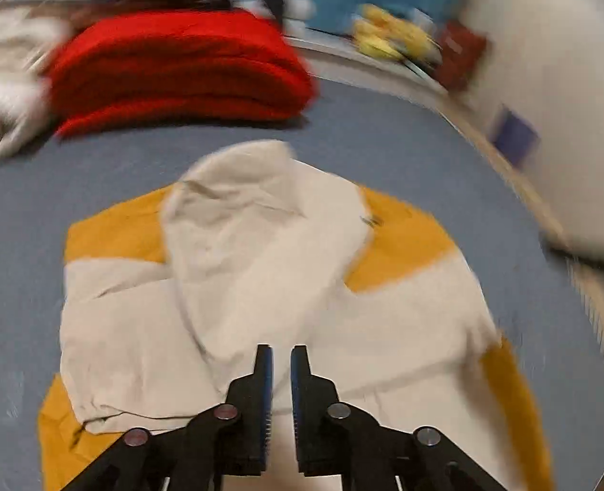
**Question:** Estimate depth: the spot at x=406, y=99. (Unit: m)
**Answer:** 1.167 m

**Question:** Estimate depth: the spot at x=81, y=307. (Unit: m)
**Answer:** 0.233 m

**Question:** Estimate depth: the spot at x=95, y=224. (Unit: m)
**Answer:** 0.324 m

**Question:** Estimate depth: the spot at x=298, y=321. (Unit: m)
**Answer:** 0.283 m

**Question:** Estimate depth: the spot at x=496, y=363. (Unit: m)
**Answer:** 0.339 m

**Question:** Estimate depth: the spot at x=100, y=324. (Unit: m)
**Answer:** 0.233 m

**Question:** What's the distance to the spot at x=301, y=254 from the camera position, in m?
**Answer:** 0.335 m

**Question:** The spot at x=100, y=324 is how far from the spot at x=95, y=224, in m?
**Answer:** 0.161 m

